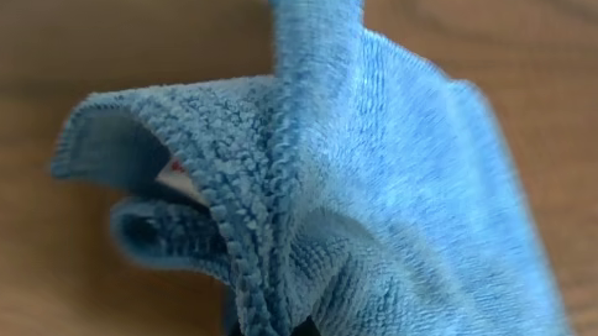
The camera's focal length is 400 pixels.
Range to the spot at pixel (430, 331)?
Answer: Roughly 186 mm.
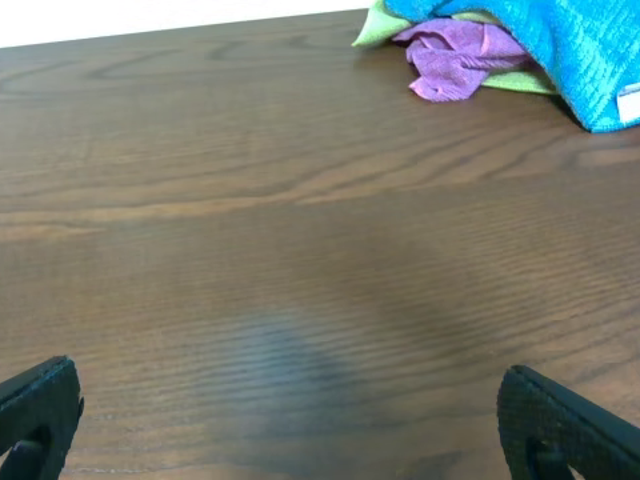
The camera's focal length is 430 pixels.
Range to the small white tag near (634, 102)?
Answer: Roughly 371 mm.
